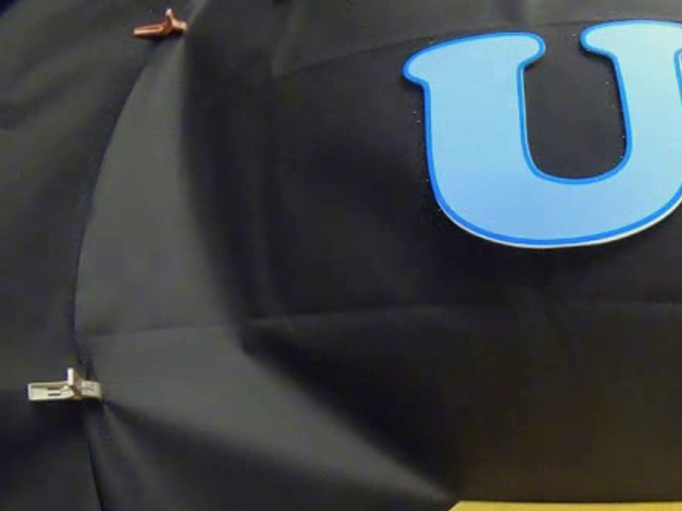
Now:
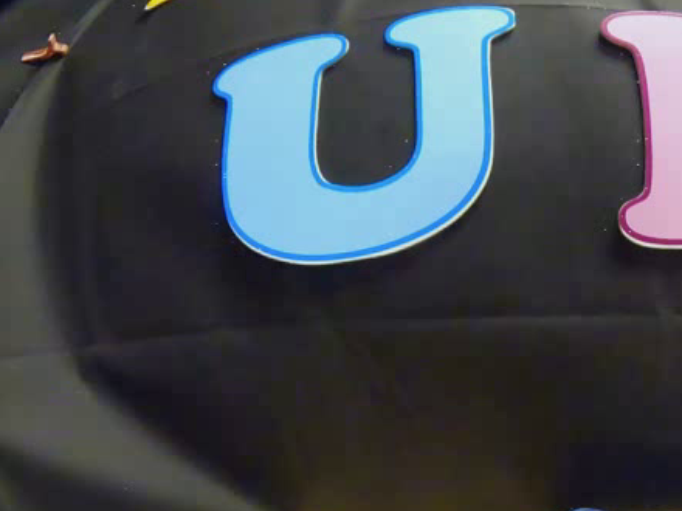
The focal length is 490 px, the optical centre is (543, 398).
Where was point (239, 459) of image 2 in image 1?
[421, 431]
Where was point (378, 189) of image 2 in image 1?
[594, 183]
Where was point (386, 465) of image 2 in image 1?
[576, 437]
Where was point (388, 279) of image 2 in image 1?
[594, 265]
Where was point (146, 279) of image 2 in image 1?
[331, 254]
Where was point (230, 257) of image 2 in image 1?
[434, 238]
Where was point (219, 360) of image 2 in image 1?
[414, 334]
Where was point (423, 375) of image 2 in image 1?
[627, 354]
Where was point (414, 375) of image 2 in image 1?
[618, 354]
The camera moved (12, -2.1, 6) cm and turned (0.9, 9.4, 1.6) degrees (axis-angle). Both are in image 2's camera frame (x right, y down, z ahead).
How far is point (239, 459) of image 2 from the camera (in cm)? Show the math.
In image 1: (421, 431)
Lens distortion: too large to triangulate
Depth by eye ≈ 51.2 cm
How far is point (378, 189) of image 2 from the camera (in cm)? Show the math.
In image 1: (594, 183)
Lens distortion: too large to triangulate
Depth by eye ≈ 39.5 cm
